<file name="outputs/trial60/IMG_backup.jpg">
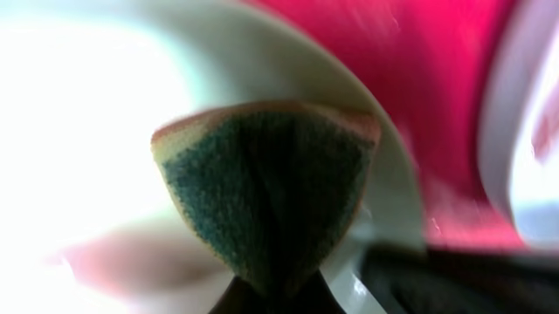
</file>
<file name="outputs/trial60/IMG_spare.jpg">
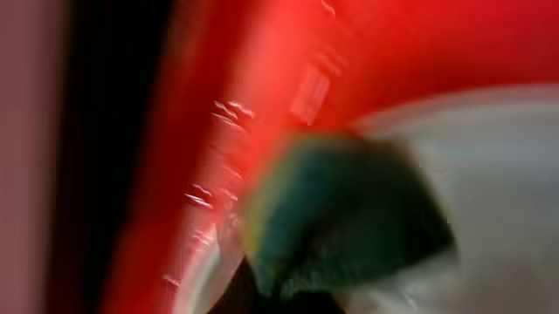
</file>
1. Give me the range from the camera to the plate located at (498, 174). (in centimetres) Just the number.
8.7
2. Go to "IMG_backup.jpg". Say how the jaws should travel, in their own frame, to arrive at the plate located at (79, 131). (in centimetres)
left by 4.7, up by 4.8, back by 0.7
